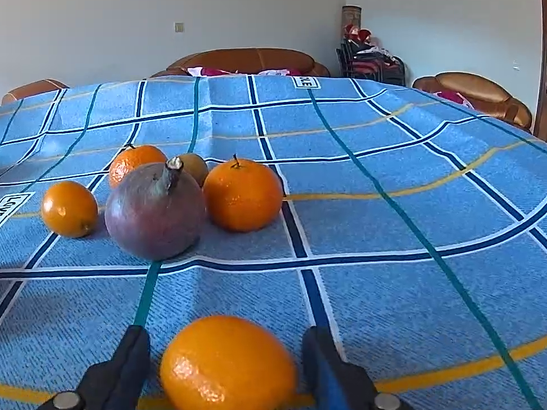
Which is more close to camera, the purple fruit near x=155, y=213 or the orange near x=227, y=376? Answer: The orange, I think.
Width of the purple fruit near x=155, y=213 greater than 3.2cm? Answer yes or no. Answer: yes
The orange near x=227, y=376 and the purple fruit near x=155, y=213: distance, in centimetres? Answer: Roughly 9cm.
